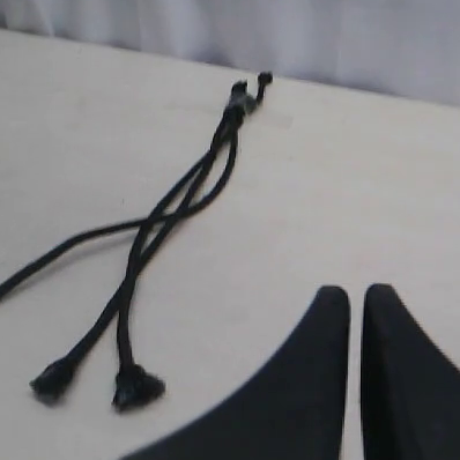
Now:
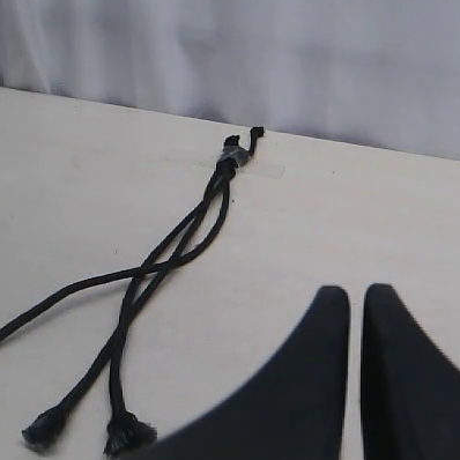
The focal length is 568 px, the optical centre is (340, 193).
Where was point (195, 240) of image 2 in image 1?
[203, 191]
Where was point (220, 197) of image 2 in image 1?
[227, 146]
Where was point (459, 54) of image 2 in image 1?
out of view
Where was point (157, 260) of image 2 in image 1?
[164, 211]
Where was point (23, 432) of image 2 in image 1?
[31, 383]
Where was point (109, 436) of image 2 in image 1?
[117, 387]
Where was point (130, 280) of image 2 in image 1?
[137, 231]
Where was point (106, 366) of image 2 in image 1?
[115, 318]
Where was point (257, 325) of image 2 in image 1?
[264, 278]
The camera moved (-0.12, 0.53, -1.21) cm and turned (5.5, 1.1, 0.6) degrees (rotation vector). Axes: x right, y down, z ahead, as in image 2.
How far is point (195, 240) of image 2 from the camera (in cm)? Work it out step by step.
In image 1: (203, 191)
Lens distortion: small
Without the rotation = (203, 191) rotated by (-5.5, -1.1, -0.6) degrees = (191, 247)
Disparity in y = 247 - 240 = 7 px, too small to triangulate
Depth by eye ~ 51.0 cm
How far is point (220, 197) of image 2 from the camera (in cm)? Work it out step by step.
In image 1: (227, 146)
Lens distortion: small
Without the rotation = (227, 146) rotated by (-5.5, -1.1, -0.6) degrees = (216, 202)
Disparity in y = 202 - 197 = 5 px, too small to triangulate
Depth by eye ~ 58.0 cm
